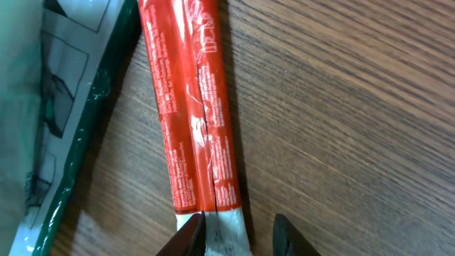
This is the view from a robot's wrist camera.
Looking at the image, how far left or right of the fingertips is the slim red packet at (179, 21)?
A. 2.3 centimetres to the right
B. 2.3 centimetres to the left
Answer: B
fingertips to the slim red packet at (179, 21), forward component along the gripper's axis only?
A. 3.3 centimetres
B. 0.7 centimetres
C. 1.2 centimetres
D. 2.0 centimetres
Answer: A
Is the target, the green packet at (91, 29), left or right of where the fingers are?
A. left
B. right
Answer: A
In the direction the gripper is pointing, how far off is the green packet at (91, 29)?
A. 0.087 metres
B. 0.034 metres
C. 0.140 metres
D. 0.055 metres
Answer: B
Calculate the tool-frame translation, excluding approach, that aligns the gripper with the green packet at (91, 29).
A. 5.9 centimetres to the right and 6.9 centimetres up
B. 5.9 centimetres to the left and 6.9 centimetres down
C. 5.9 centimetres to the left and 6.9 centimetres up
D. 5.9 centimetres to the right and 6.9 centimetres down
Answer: C
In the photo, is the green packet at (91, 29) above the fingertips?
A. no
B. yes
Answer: B
